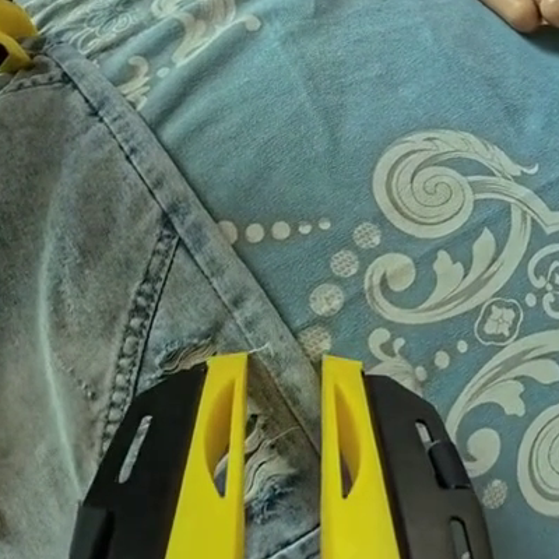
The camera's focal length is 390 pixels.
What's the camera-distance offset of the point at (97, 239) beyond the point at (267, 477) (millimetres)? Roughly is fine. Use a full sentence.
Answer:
The additional distance from the camera to the point at (97, 239), beyond the point at (267, 477), is 34 mm.
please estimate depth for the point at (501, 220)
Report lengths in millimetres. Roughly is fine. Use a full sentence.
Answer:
The point at (501, 220) appears at a camera distance of 197 mm.
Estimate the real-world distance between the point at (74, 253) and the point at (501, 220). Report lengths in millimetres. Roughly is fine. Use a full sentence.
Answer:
The direct distance between the point at (74, 253) and the point at (501, 220) works out to 225 mm.
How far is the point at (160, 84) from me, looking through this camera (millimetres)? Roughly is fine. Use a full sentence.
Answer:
The point at (160, 84) appears at a camera distance of 237 mm.
